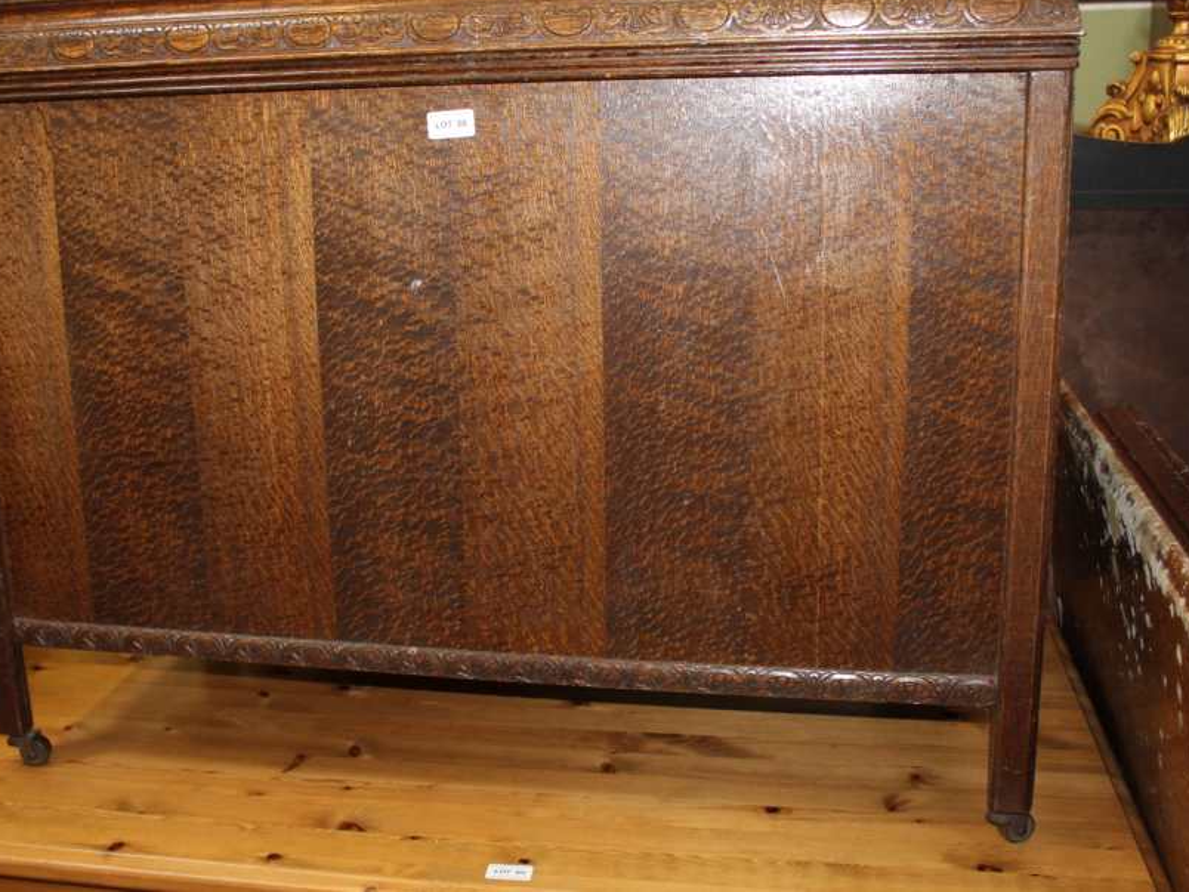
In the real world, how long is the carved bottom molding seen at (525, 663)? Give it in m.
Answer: Approx. 1.19 m
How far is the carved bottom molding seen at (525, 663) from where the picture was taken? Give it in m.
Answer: Approx. 2.58 m
